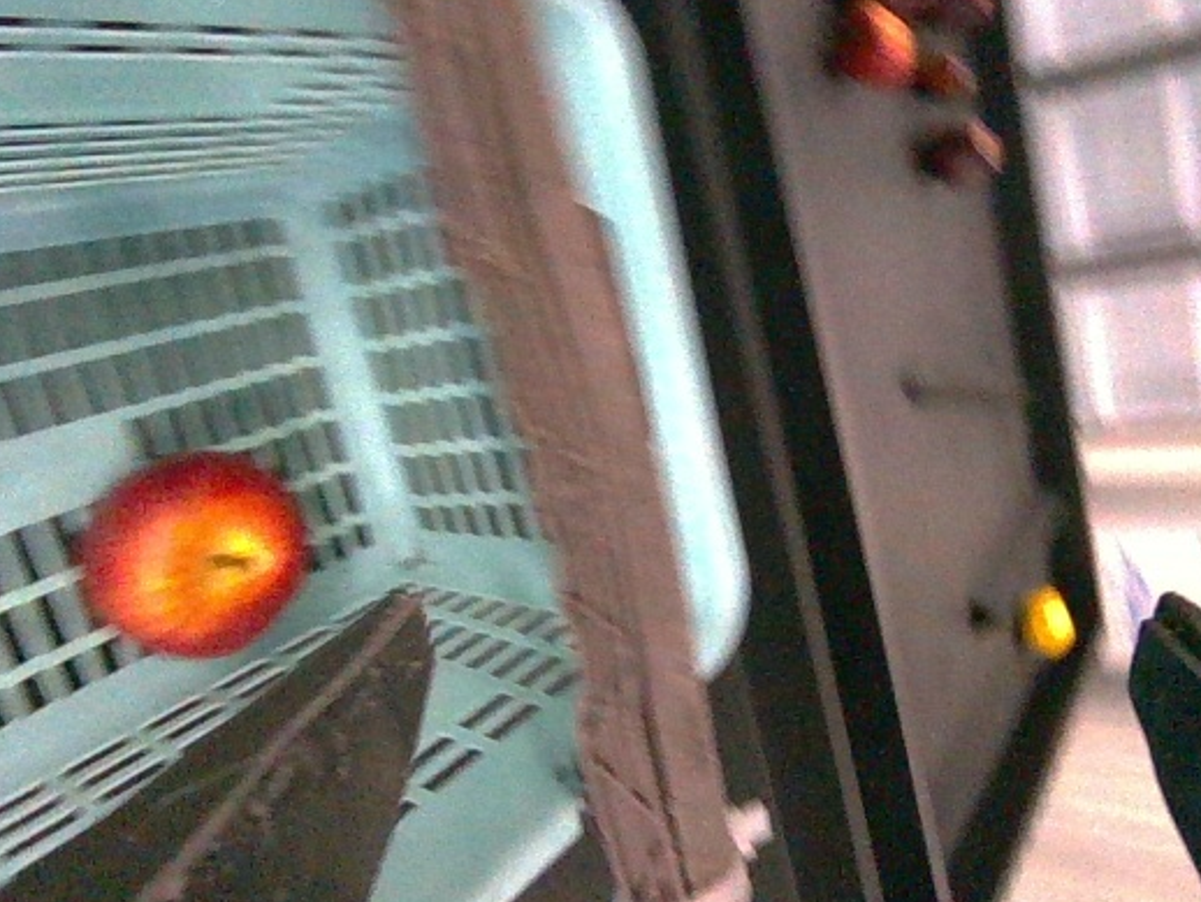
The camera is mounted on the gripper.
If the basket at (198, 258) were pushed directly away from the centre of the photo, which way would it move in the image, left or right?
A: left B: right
A

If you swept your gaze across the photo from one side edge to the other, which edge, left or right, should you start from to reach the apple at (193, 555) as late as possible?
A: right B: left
A

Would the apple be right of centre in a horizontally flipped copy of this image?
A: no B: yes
B

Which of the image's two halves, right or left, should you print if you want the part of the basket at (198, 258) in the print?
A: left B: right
A

